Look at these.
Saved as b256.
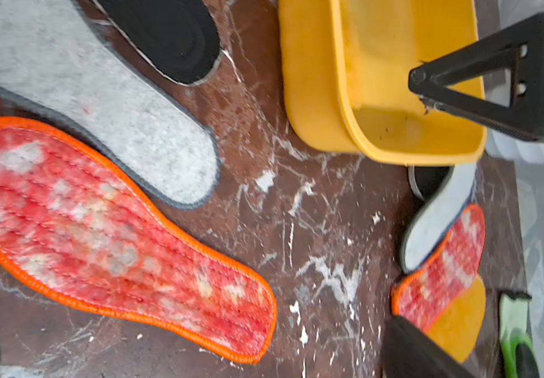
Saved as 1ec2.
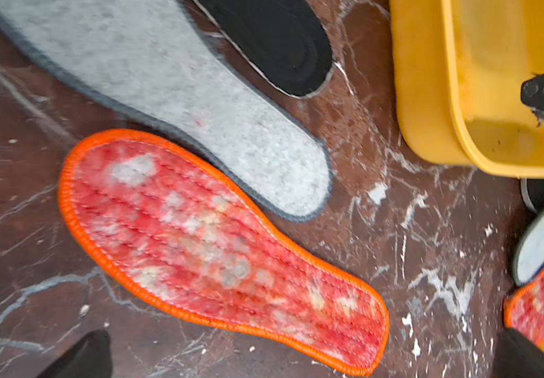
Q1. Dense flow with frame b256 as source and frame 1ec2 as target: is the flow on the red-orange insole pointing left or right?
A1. right

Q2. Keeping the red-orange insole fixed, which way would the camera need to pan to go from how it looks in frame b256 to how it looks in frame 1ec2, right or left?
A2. left

